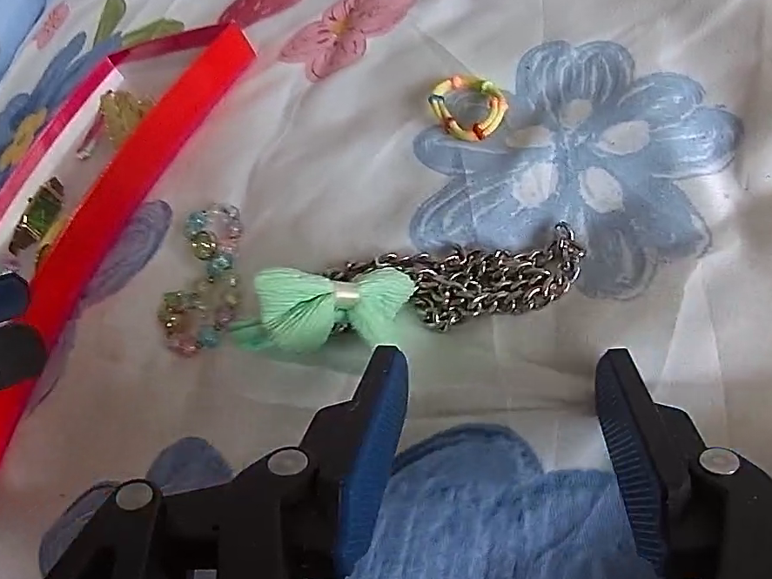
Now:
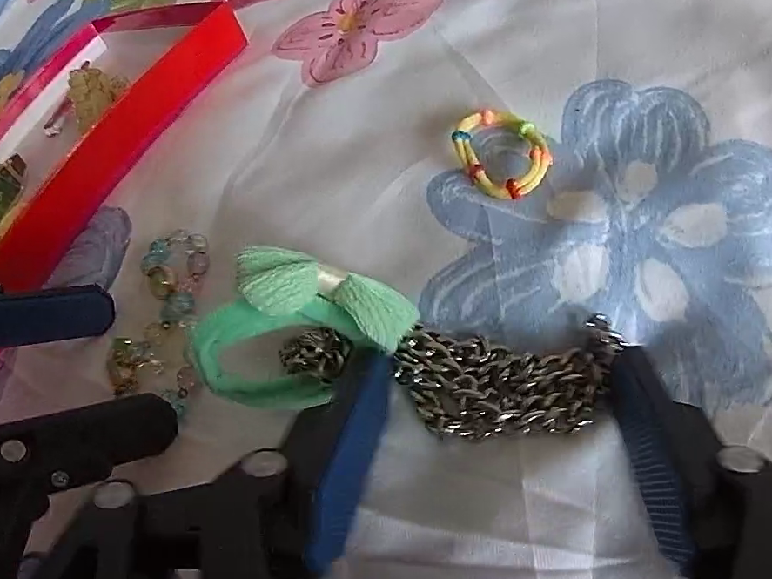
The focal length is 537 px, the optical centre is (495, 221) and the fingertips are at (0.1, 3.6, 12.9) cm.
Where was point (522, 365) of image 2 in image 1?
[495, 258]
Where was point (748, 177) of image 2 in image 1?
[666, 98]
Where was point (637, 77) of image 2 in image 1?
[576, 36]
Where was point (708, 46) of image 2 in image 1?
[634, 4]
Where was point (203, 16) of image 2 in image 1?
[213, 37]
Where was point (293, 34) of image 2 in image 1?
[295, 42]
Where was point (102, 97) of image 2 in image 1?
[132, 115]
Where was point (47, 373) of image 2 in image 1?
[103, 338]
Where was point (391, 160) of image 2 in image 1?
[383, 126]
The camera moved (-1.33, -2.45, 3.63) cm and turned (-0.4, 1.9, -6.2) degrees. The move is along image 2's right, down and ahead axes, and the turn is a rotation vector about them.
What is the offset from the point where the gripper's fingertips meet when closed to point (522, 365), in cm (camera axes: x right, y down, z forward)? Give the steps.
Same point in image 1: (495, 258)
Lens distortion: small
With the camera's turn undone = (495, 258) rotated by (0.4, -1.9, 6.2) degrees = (473, 253)
Disparity in y = 253 − 365 = -112 px
Pixels from centre = 253 − 221 = 32 px
Depth = (focal length × move down − pixels from centre × move ahead) / disparity = (537 × (-2.45) − 32 × 3.63) / (-112) = (-1315.65 − 116.16) / (-112) = -1431.81 / (-112) = 12.8 cm
Right of the camera = (x − centre x) × depth / focal length = (522 − 495) × 12.8 / 537 = 0.6 cm
Down from the camera = (y − centre y) × depth / focal length = (365 − 221) × 12.8 / 537 = 3.4 cm
Offset = (right, down, depth) − fingertips = (0.6, 3.4, 12.8) − (0.1, 3.6, 12.9) = (0.5, -0.2, -0.1) cm
Would the fingertips close on that exact spot? yes
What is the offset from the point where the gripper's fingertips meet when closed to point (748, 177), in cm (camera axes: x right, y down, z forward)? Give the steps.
Same point in image 1: (666, 98)
Lens distortion: too large to triangulate
Estimated depth ≈ 13.8 cm
Right of the camera ≈ 7.1 cm
Down from the camera ≈ -1.2 cm
Offset = (right, down, depth) − fingertips = (7.1, -1.2, 13.8) − (0.1, 3.6, 12.9) = (7.0, -4.8, 0.9) cm
Would the fingertips close on that exact spot? no
